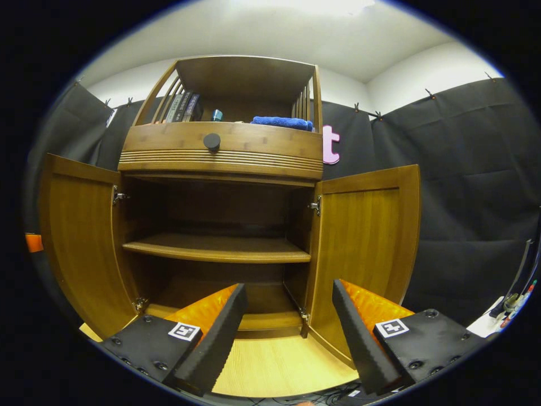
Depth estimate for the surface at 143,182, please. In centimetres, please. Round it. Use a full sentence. The estimated depth of the surface at 143,182 from the camera is 52cm.
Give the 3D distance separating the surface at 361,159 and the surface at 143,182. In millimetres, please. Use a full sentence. The surface at 143,182 lies at a distance from the surface at 361,159 of about 1276mm.
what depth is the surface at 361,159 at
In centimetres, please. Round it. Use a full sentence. The range from the camera to the surface at 361,159 is 112cm.
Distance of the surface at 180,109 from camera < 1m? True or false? true
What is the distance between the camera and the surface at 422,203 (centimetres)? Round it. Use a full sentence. The z-distance from the camera to the surface at 422,203 is 76cm.
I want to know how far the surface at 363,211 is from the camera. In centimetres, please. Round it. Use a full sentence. Looking through the camera, the surface at 363,211 is about 31cm away.
